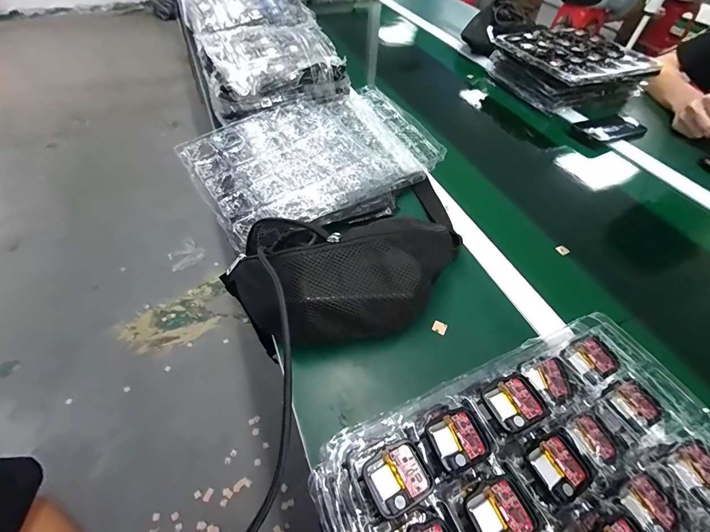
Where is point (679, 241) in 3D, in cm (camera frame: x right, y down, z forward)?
(86.3, -6.4, 91.4)

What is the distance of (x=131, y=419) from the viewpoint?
39.80 inches

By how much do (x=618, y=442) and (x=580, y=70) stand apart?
80.1 centimetres

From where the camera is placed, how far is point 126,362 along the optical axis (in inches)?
43.24

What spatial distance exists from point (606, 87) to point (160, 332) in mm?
1444

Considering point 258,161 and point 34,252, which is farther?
point 34,252

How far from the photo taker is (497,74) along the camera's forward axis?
0.91 m

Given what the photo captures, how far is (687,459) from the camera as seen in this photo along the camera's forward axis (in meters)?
0.26

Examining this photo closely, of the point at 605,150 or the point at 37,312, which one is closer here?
the point at 605,150

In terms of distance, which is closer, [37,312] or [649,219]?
[649,219]

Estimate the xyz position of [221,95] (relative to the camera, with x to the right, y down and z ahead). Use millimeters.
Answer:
(-244, -312, 629)

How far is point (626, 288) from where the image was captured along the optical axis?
1.01 metres

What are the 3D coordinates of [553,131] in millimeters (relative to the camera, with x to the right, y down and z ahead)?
(452, -306, 783)

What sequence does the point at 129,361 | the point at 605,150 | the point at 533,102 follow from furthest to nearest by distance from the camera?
the point at 129,361, the point at 533,102, the point at 605,150

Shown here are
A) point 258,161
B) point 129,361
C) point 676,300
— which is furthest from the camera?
point 129,361

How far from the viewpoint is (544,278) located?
122.9 centimetres

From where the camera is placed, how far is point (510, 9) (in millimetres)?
966

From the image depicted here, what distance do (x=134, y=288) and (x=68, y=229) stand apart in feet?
1.12

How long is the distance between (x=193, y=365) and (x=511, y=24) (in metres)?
1.37

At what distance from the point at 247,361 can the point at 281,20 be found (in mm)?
978

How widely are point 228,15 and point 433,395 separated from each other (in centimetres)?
92.3

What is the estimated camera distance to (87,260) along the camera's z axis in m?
1.30

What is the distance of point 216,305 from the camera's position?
4.187 ft
